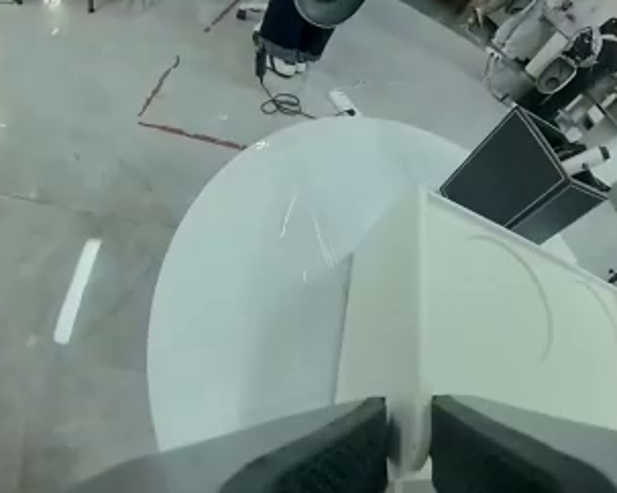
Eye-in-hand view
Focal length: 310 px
Q: The surface at (469, 56) and the box @ (499, 318): distance? A rough figure will do.
A: 12 feet
Q: Need depth of the surface at (326, 94) from the camera. A rough figure will do.
A: 5 feet
Q: Depth ordering question: the box @ (499, 318) in front of the surface at (422, 53) relative to the camera? Return a boolean.
A: True
